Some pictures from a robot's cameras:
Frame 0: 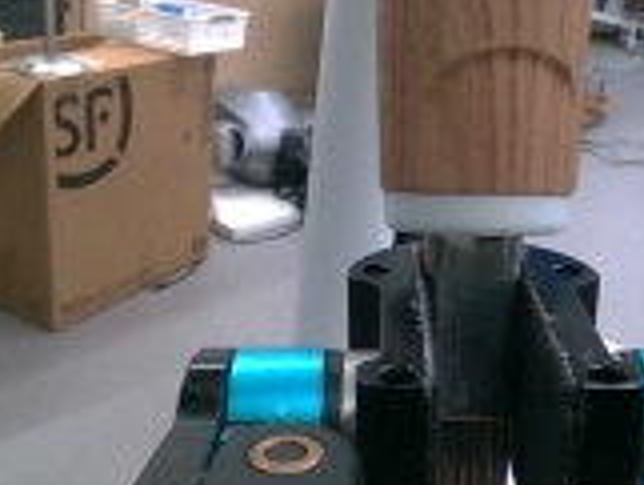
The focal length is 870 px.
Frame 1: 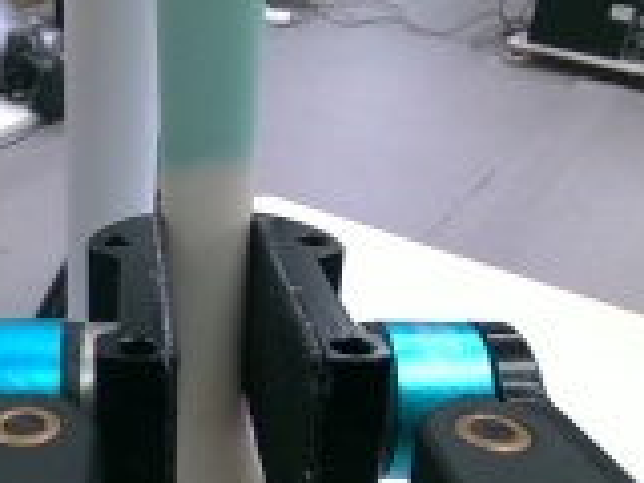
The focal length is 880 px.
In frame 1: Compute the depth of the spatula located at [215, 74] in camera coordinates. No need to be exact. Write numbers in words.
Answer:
nine centimetres
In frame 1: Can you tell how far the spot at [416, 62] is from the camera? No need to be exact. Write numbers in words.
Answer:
three hundred twenty-three centimetres
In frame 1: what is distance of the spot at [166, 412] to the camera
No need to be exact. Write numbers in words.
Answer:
eight centimetres
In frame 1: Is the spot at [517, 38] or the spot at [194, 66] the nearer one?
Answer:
the spot at [194, 66]
